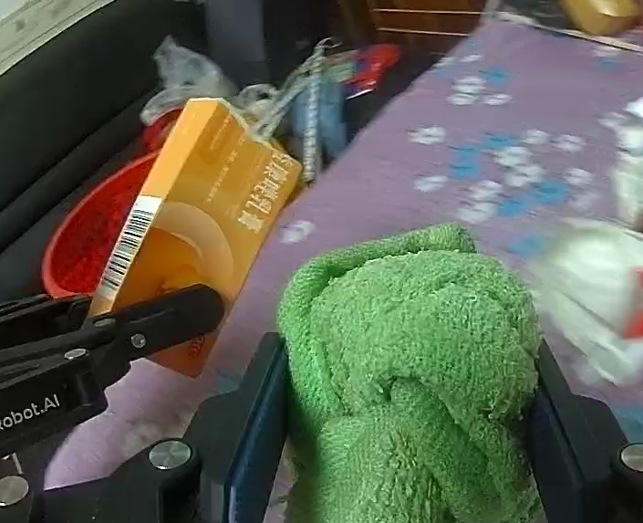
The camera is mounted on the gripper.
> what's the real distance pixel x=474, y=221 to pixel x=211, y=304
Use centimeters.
About 20.1 centimeters.
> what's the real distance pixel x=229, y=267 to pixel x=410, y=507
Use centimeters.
About 15.3 centimeters.
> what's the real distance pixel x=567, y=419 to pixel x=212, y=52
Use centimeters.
About 132.6 centimeters.
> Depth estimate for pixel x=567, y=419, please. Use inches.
About 3.3 inches.
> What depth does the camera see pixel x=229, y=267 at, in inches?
About 8.9 inches.
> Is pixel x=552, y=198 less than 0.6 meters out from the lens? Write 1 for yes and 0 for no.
1
